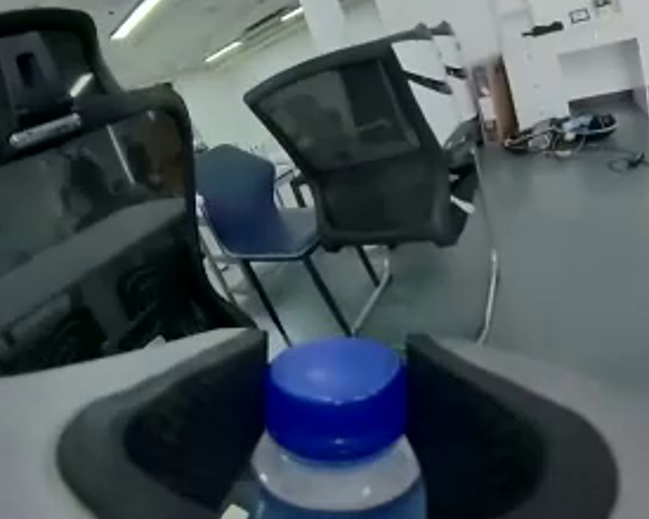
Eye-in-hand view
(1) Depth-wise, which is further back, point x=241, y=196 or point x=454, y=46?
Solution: Point x=454, y=46
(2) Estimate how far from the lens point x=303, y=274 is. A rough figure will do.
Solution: 2.0 m
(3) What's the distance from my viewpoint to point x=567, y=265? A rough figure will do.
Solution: 1.2 m
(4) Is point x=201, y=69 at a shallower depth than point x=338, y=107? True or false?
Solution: False
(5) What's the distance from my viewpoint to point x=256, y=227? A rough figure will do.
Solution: 1.5 m
